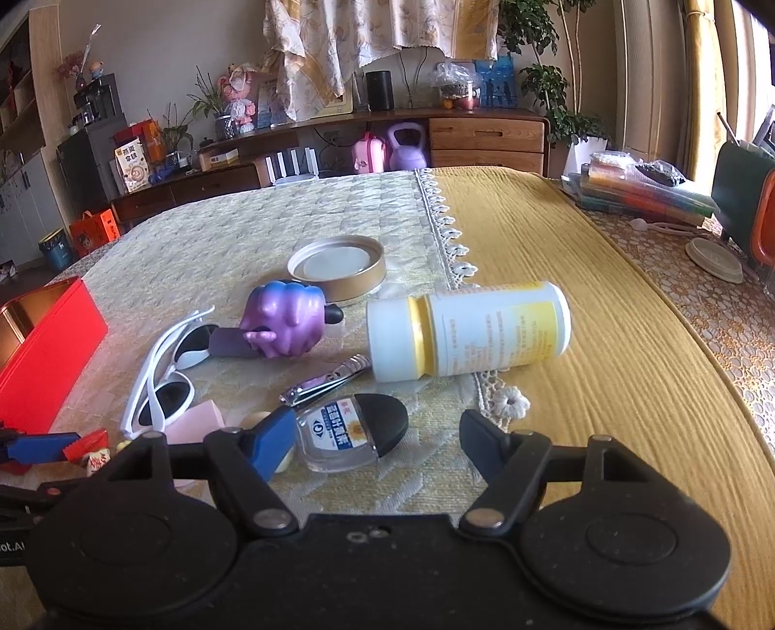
Question: Compared to 0.8 inches, is the white-and-yellow bottle located at (x=477, y=329) wider? Write 1 for yes and 0 for no.
Answer: 1

Question: How far away does the purple fist toy located at (x=286, y=316) sit from the point where this was shot?
Answer: 8 inches

Question: Tell me the distance between the camera and the yellow cloth located at (x=636, y=377).
Answer: 7 inches

